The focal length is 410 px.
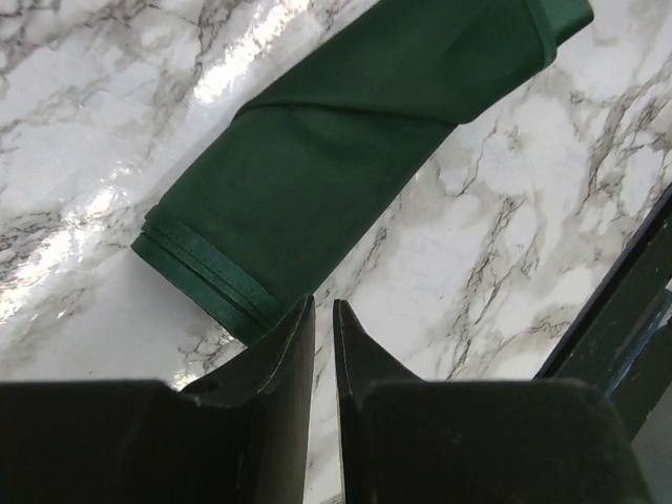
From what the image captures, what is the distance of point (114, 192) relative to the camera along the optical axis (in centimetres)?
18.1

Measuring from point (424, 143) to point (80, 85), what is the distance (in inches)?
6.29

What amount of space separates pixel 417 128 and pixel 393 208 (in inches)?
1.86

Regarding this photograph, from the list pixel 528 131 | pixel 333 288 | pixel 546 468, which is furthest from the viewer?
pixel 528 131

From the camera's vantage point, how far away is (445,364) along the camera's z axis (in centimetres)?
26.9

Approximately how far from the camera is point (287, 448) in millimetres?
91

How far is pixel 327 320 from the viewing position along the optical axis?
9.09 inches

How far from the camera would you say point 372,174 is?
200 millimetres

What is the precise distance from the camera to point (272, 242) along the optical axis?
17.7cm

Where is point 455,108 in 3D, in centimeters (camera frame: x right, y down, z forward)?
(6.1, -7.8, 21.5)

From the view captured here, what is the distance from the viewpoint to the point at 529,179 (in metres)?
0.273

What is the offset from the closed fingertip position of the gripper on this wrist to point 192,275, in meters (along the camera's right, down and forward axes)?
(-0.052, -0.011, 0.015)

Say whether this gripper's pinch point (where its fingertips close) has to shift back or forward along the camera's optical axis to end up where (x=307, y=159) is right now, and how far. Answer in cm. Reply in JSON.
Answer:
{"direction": "forward", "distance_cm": 3.7}

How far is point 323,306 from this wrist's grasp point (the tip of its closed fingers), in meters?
0.080

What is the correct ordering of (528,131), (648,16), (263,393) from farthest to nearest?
(648,16) > (528,131) > (263,393)

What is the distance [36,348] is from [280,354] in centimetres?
14.8

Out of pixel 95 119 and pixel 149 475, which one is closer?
pixel 149 475

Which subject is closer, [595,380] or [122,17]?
[122,17]

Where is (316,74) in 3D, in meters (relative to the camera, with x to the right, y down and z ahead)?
(-0.010, -0.084, 0.187)

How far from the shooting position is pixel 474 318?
272 mm

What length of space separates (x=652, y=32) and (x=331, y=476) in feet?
1.246

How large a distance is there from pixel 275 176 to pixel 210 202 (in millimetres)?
30

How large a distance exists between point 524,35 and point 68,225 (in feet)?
0.778

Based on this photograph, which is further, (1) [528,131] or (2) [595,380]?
(2) [595,380]

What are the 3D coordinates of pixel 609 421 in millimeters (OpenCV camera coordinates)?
(21, 13, 32)

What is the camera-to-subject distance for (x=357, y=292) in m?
0.236

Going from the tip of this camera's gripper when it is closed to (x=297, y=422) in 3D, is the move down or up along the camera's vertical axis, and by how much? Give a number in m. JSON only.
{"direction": "down", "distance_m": 0.026}
